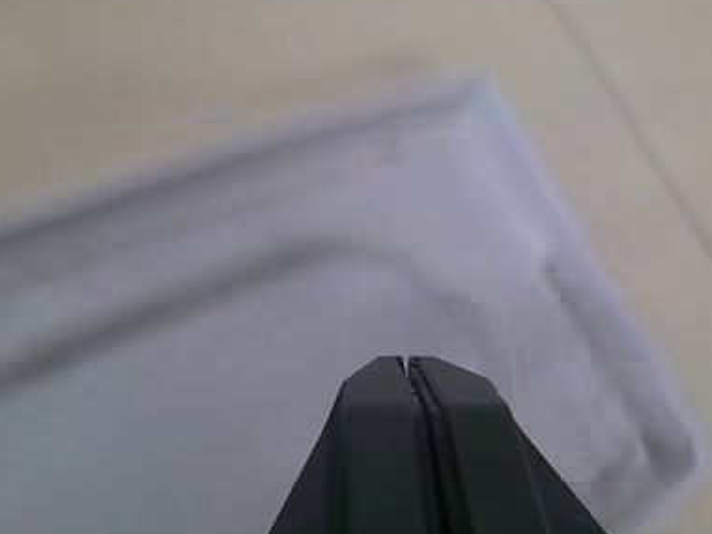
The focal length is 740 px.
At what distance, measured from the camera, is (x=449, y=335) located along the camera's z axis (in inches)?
6.12

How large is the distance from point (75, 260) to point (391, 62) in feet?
0.301

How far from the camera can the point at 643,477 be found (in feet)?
0.531

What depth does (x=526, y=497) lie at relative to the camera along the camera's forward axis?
0.214 feet

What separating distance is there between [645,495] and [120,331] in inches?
4.60

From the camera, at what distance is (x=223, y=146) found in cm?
14.8

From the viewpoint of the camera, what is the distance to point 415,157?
17.1 cm

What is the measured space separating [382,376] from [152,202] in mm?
69

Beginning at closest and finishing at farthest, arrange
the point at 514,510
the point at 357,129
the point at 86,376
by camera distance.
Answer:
the point at 514,510, the point at 86,376, the point at 357,129

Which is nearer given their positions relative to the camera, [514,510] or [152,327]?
[514,510]

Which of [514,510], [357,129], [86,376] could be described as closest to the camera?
[514,510]

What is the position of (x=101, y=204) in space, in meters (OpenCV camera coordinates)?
(-0.045, -0.011, 0.131)

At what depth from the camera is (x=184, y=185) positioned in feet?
0.461

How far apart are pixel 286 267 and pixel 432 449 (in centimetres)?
7.8

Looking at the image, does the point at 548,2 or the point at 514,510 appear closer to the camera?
the point at 514,510

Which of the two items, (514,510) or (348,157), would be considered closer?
(514,510)

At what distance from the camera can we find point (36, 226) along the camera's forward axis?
0.409 ft

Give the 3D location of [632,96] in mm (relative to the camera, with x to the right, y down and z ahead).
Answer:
(82, -50, 224)

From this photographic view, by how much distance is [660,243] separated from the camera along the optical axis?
20.2 cm

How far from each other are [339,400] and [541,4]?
176 mm

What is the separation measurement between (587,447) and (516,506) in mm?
103

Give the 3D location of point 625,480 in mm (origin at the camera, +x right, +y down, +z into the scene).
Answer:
(59, 47, 159)

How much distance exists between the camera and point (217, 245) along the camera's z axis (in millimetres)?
139
